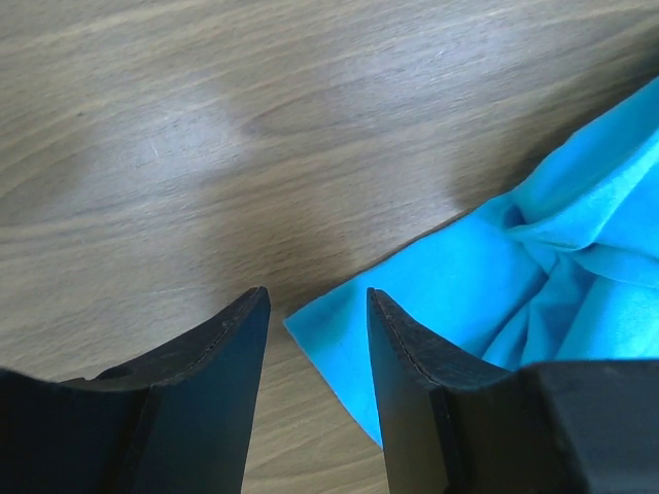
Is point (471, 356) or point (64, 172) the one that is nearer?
point (471, 356)

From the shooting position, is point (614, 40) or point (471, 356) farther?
point (614, 40)

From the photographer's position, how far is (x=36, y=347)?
0.508 ft

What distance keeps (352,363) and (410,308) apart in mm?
35

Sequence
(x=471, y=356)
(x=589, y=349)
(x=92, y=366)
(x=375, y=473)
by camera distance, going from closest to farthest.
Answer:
(x=471, y=356)
(x=589, y=349)
(x=92, y=366)
(x=375, y=473)

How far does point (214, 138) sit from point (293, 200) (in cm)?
3.5

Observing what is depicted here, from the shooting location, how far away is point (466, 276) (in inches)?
6.62

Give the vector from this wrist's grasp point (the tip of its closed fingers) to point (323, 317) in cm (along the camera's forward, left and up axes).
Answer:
(1.6, -0.2, -1.0)

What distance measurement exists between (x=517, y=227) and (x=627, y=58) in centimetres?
8.0

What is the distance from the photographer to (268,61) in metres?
0.136

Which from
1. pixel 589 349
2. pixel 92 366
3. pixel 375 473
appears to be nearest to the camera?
pixel 589 349

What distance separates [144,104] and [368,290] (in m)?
0.103

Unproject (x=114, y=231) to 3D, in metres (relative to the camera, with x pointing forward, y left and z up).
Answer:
(0.146, 0.079, 0.008)

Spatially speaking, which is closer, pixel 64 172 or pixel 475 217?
pixel 64 172

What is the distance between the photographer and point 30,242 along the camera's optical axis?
143 mm

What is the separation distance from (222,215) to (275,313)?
0.148 feet

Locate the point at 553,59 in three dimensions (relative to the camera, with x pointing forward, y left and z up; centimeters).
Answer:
(14.8, -8.2, 7.2)

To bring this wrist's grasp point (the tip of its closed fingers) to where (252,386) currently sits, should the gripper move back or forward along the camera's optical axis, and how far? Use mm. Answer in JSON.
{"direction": "back", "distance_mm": 24}

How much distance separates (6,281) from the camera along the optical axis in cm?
14.6

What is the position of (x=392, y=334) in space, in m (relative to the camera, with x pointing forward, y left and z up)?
(0.097, -0.015, -0.020)

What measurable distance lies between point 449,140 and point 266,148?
69 mm

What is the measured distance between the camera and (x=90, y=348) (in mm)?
158

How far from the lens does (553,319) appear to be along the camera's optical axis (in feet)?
0.512

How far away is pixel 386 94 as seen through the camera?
0.144 metres

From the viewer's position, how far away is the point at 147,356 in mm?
85

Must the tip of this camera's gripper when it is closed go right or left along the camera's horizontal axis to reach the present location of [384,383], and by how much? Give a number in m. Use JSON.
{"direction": "right", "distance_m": 0.020}

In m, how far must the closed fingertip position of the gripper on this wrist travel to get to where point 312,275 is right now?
0.015
